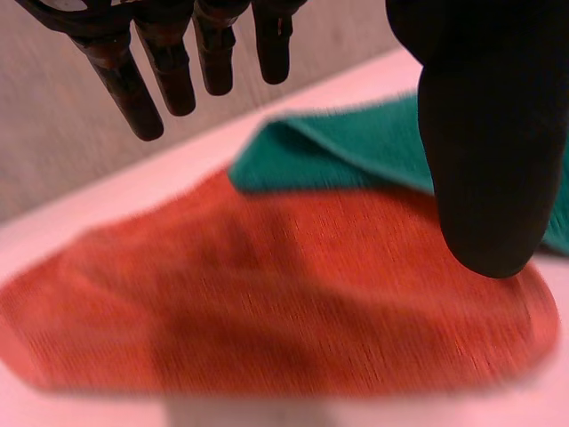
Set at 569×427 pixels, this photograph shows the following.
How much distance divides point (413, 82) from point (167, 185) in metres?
0.382

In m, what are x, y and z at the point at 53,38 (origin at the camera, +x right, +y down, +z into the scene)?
(-0.358, -0.275, 0.534)

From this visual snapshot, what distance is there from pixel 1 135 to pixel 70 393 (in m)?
0.530

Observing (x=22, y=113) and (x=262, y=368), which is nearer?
(x=262, y=368)

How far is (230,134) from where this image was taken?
0.606m

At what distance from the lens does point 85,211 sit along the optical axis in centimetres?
49.2

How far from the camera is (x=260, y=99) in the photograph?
0.709 m

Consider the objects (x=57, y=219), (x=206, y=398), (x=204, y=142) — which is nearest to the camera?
(x=206, y=398)

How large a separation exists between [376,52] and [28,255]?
763 millimetres

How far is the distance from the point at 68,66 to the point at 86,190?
202mm

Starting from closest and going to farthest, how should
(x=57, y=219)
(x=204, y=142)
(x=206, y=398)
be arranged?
1. (x=206, y=398)
2. (x=57, y=219)
3. (x=204, y=142)

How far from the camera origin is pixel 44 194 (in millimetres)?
599

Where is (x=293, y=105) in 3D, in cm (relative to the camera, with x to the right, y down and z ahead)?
(1.6, -20.6, 64.6)

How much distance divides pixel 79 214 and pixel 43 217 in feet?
0.367

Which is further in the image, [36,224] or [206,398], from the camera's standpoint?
[36,224]

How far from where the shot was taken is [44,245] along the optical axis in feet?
1.405

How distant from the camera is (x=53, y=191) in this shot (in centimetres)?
60.4

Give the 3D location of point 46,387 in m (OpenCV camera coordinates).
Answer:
(-0.139, 0.100, 0.202)

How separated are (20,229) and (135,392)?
0.479 m

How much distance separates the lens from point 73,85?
56.5cm

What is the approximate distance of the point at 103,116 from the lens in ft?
1.962

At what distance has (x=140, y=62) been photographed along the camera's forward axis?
59.4 centimetres

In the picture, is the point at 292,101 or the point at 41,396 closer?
the point at 41,396
